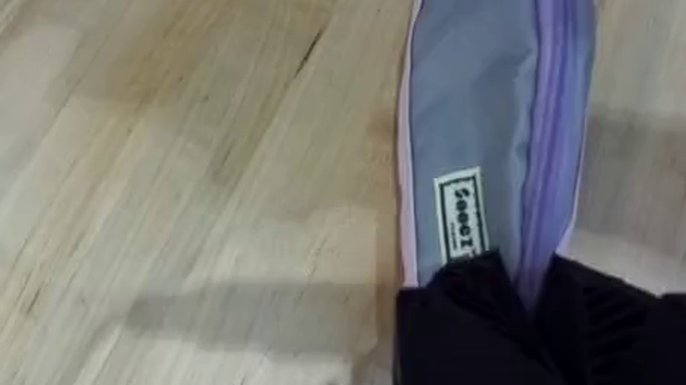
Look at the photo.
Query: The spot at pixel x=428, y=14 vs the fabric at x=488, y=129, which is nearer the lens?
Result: the fabric at x=488, y=129
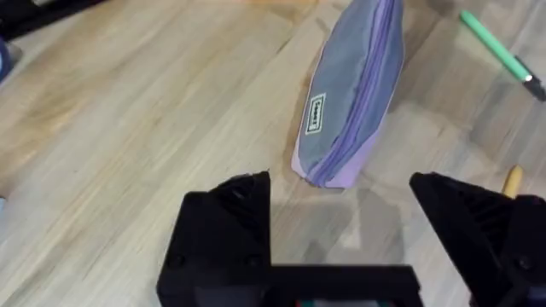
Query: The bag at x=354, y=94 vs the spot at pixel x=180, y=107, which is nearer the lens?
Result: the bag at x=354, y=94
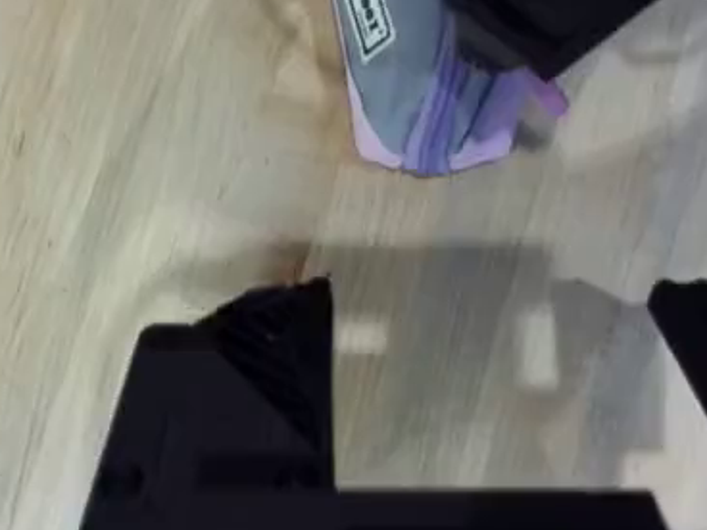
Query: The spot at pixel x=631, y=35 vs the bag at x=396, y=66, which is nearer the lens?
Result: the bag at x=396, y=66
